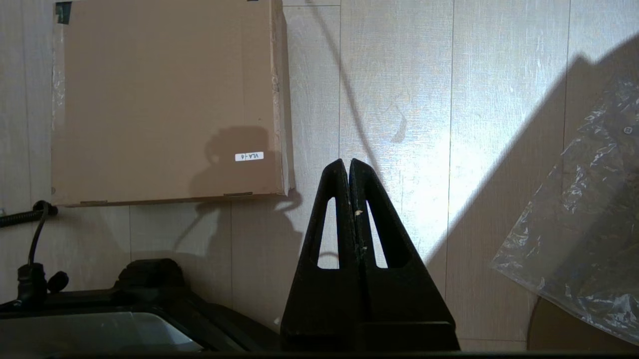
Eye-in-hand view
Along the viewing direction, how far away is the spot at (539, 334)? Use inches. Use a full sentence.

Relative to the camera, the spot at (539, 334) sits at a depth of 22.9 inches.

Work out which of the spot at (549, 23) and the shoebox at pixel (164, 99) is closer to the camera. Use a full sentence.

Looking at the spot at (549, 23) and the shoebox at pixel (164, 99), the camera sits closer to the shoebox at pixel (164, 99).

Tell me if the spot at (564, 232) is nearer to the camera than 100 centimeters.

Yep

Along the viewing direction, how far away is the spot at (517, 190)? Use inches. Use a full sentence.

Along the camera's viewing axis, the spot at (517, 190) is 25.7 inches out.

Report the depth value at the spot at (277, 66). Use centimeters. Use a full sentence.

The spot at (277, 66) has a depth from the camera of 51.4 centimeters.

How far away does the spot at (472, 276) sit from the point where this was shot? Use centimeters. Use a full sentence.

The spot at (472, 276) appears at a camera distance of 63.3 centimeters.

